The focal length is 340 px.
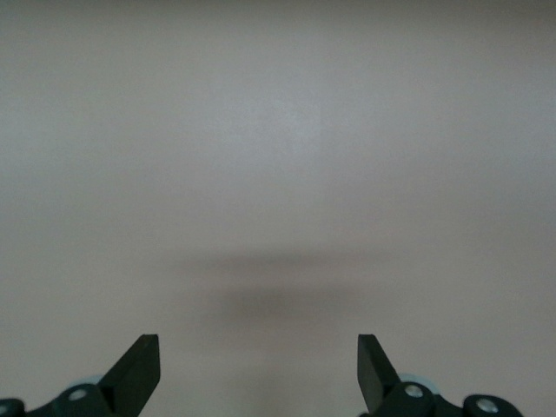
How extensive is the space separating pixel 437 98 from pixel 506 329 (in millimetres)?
445

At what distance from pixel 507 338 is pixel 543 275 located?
0.13 meters

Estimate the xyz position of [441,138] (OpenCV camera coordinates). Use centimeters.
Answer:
(28.0, -12.8, 58.2)

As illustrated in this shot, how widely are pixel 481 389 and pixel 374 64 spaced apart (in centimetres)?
63.5

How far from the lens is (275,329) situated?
2.078 feet

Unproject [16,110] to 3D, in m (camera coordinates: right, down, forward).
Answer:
(-0.467, -0.179, 0.589)

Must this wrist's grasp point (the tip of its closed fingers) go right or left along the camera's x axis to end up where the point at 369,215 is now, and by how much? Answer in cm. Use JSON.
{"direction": "right", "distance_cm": 16.9}

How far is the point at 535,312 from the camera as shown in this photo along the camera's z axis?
0.62 m

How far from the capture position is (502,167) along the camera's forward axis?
0.58 m

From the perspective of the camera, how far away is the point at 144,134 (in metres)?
0.59

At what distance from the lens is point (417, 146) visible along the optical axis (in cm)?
58.4

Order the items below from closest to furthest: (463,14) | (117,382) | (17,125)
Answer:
1. (117,382)
2. (463,14)
3. (17,125)

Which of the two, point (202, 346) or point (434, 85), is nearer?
point (434, 85)

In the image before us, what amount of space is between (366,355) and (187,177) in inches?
20.66

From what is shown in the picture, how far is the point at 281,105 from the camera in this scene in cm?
58.1

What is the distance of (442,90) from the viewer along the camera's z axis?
0.57m

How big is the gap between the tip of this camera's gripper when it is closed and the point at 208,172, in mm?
470

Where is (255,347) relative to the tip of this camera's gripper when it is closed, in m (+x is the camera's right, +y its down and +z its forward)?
(-0.037, 0.194, 0.474)

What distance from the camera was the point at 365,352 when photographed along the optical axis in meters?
0.13

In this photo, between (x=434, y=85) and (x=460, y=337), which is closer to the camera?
(x=434, y=85)

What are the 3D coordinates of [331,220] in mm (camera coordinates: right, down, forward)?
(91, 14, 605)

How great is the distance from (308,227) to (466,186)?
287 mm

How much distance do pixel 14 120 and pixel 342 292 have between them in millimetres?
664

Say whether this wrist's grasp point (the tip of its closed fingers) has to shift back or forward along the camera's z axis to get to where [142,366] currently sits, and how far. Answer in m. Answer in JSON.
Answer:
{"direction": "back", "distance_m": 0.032}

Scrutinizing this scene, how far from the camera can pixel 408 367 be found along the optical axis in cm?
63.6

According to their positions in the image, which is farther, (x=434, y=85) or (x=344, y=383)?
(x=344, y=383)

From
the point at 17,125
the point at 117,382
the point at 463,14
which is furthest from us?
the point at 17,125
